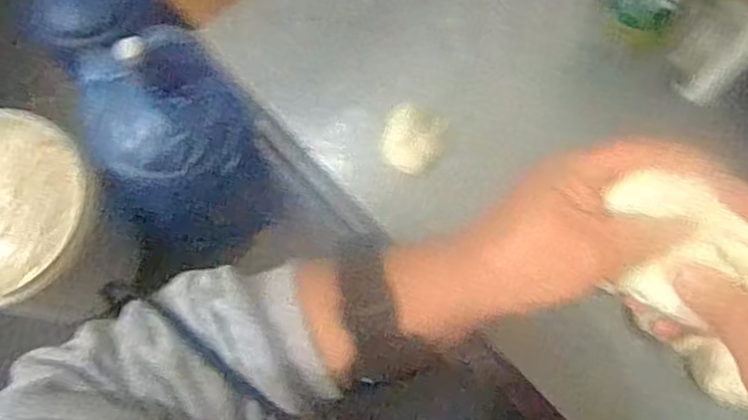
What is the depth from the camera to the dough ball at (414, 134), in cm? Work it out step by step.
Edges: (413, 102), (413, 175)
Physical size across the line of sight ≈ 6.2 cm
Apparent size = 175 − 102 = 73 px
Focal length ≈ 710 px
Depth = focal length × physical size / apparent size = 710 × 6.2 / 73 = 60.3 cm
